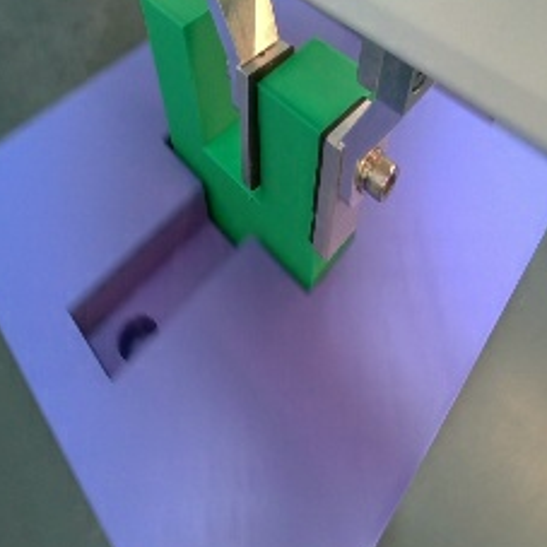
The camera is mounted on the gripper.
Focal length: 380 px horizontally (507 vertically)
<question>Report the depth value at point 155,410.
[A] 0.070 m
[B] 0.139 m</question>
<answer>B</answer>
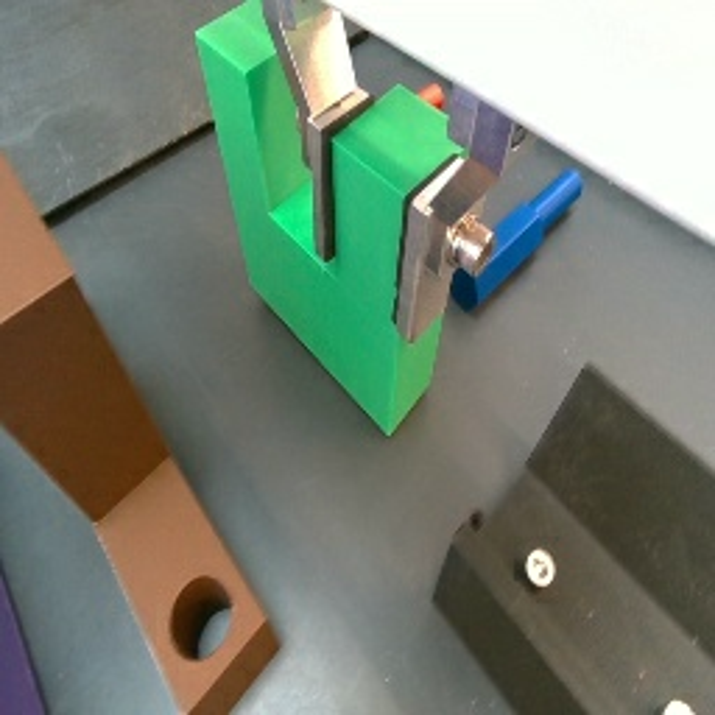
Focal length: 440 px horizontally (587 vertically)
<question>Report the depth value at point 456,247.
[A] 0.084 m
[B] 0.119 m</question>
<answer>B</answer>
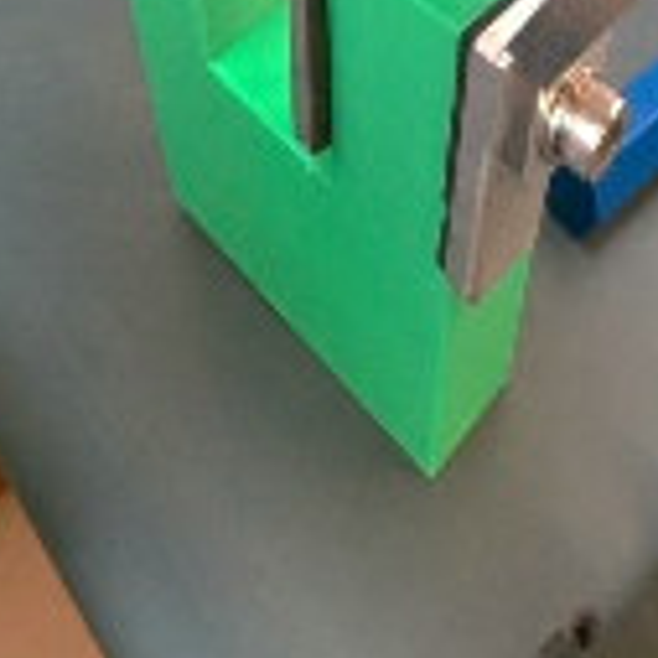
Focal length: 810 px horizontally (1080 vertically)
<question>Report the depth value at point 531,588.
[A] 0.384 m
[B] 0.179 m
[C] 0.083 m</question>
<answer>B</answer>
